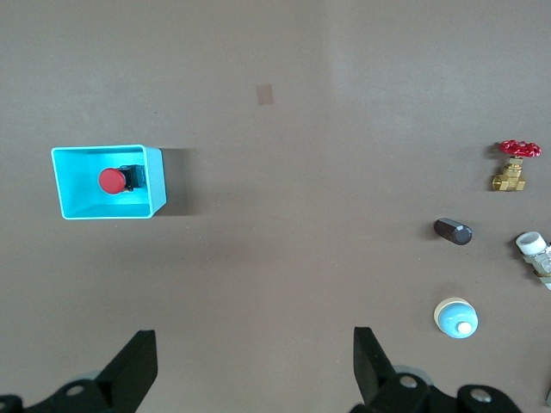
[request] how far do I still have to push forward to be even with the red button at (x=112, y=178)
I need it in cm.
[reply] 32.0 cm
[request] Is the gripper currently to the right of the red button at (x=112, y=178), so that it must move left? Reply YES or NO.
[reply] YES
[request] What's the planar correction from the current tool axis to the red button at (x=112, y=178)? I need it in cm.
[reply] 22.8 cm left, 8.0 cm up
